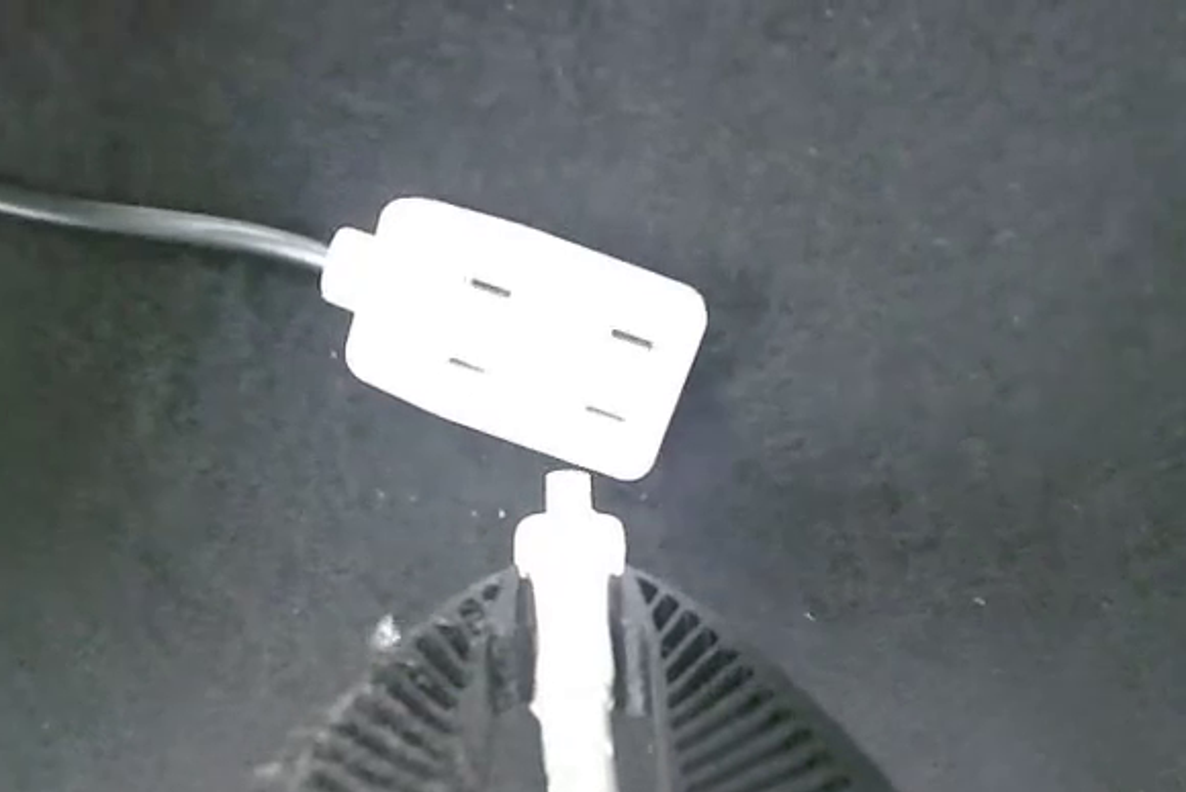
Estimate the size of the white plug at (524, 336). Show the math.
True size: about 5.8 cm
Edge pixels: (325, 264), (680, 393)
Size in pixels = sqrt((680 - 325)^2 + (393 - 264)^2) = 378 px
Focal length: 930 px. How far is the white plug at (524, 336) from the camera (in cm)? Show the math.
Depth = focal length * true size / size in pixels = 930 * 5.8 / 378 = 14.3 cm
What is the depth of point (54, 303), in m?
0.150
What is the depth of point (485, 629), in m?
0.114
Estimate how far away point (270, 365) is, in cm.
15.4
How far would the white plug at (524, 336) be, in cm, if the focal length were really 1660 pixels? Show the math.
Depth = focal length * true size / size in pixels = 1660 * 5.8 / 378 = 25.5 cm
